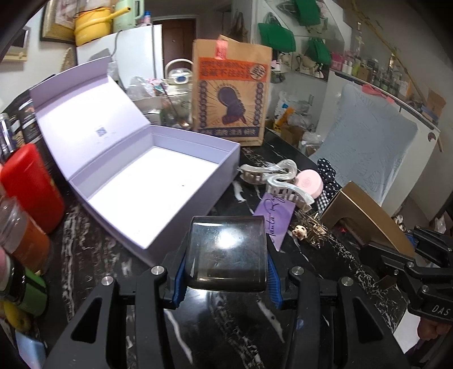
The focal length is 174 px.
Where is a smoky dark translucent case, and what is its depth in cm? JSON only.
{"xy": [226, 252], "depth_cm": 8.6}
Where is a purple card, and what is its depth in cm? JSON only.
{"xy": [272, 219], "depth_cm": 22.6}
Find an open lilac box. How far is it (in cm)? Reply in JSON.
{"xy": [147, 181], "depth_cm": 29.2}
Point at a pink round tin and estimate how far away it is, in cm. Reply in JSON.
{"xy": [310, 182], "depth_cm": 25.5}
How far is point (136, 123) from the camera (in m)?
0.33
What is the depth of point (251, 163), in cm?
34.5
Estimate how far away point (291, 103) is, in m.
1.81
